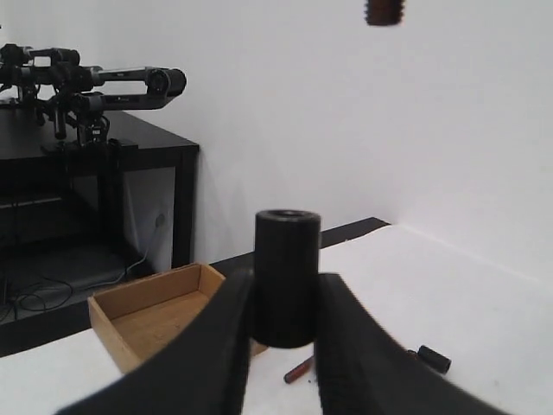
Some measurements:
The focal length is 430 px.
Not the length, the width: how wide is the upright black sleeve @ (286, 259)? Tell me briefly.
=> The upright black sleeve @ (286, 259) is approximately 1.7 centimeters in width.
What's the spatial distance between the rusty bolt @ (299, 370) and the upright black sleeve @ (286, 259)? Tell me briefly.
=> Going straight from the rusty bolt @ (299, 370) to the upright black sleeve @ (286, 259) covers 39.1 centimeters.
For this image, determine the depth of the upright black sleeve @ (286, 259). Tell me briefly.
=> In camera coordinates, the upright black sleeve @ (286, 259) has a depth of 10.7 centimeters.
